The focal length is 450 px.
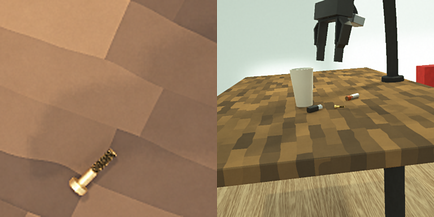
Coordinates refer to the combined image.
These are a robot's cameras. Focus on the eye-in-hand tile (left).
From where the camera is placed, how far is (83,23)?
0.682ft

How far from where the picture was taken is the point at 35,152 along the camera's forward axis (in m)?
0.218

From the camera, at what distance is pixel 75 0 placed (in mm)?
205

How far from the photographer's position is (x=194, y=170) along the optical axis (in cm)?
23.6

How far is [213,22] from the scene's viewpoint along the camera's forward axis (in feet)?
0.721
